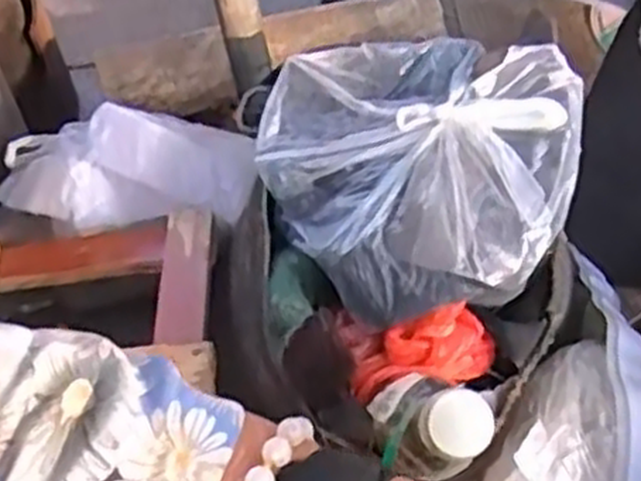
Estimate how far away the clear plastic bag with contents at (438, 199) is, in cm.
64.7
